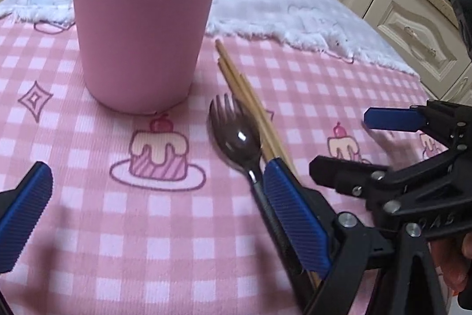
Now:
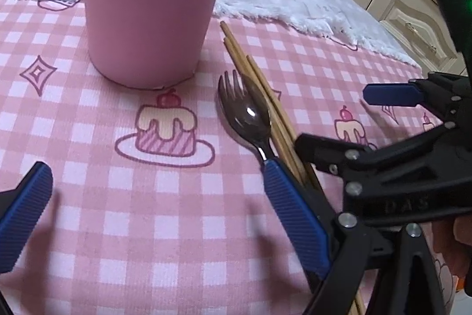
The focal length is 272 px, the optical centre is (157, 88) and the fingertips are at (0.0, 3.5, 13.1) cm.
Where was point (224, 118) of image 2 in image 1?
[215, 142]
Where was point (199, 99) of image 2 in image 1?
[191, 123]
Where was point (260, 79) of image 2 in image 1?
[254, 99]
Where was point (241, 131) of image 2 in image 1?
[232, 155]
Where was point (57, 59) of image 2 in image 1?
[53, 85]
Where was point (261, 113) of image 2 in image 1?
[253, 136]
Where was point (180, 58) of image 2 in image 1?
[171, 84]
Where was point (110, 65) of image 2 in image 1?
[104, 91]
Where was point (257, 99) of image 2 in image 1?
[249, 122]
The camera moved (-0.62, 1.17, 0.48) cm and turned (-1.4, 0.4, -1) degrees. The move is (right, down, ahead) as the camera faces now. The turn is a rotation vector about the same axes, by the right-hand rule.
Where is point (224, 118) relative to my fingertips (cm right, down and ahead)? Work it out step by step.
In image 1: (215, 142)
Lens distortion: small
Without the rotation = (215, 142) rotated by (1.4, -0.4, 1) degrees = (212, 136)
Shift in y = 136 - 118 = 18 px
Pixels from centre = 136 - 88 = 48 px
Depth = (focal length · move down - pixels from centre · move ahead) / shift = (272 · 1.17 - 48 · 0.48) / 18 = (318.24 - 23.04) / 18 = 295.2 / 18 = 16.4 cm
Right of the camera ≈ 4.2 cm
Down from the camera ≈ 1.8 cm
From the fingertips = (right, down, depth) - fingertips = (4.2, 1.8, 16.4) - (0.0, 3.5, 13.1) = (4.2, -1.7, 3.3) cm
Between the fingers? no
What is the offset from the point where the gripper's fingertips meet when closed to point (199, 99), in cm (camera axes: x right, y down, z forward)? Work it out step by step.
In image 1: (191, 123)
Lens distortion: small
Without the rotation = (191, 123) rotated by (1.4, -0.4, 1) degrees = (188, 117)
Shift in y = 117 - 99 = 18 px
Pixels from centre = 117 - 88 = 29 px
Depth = (focal length · move down - pixels from centre · move ahead) / shift = (272 · 1.17 - 29 · 0.48) / 18 = (318.24 - 13.92) / 18 = 304.32 / 18 = 16.9 cm
Right of the camera = (x - centre x) · depth / focal length = (199 - 157) · 16.9 / 272 = 2.6 cm
Down from the camera = (y - centre y) · depth / focal length = (99 - 88) · 16.9 / 272 = 0.7 cm
From the fingertips = (right, down, depth) - fingertips = (2.6, 0.7, 16.9) - (0.0, 3.5, 13.1) = (2.6, -2.8, 3.8) cm
Between the fingers? no
